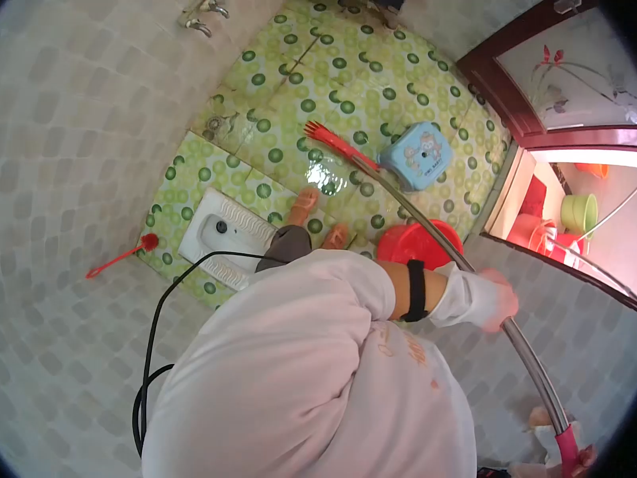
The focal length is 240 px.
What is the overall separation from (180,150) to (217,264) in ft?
2.155

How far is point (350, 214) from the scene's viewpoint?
1209 millimetres

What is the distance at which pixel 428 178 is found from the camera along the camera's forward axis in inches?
39.89

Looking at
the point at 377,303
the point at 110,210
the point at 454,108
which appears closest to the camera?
the point at 377,303

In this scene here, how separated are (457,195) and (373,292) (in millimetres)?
1229

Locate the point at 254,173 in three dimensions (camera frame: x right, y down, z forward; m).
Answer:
(-0.315, -0.324, 1.155)

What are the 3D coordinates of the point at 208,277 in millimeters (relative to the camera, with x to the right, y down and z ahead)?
(-614, 220, 1267)

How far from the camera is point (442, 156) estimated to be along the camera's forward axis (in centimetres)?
98.5

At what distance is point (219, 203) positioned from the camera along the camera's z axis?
117.4cm

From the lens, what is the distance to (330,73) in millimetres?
1040

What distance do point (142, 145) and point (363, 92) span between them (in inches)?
42.92

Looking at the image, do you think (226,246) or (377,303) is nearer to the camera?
(377,303)

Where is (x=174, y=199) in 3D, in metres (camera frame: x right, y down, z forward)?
(-0.779, -0.211, 1.149)

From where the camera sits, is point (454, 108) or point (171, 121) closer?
point (171, 121)

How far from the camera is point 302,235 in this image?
764 mm

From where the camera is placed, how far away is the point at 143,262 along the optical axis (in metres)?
1.190

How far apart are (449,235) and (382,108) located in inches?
28.03

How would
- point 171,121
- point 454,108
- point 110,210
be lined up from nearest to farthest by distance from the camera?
1. point 110,210
2. point 171,121
3. point 454,108

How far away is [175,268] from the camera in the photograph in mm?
1241

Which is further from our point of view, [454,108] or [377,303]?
[454,108]

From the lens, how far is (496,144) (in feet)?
3.710

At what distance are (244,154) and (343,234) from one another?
0.633m

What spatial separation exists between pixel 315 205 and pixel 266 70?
0.767 meters
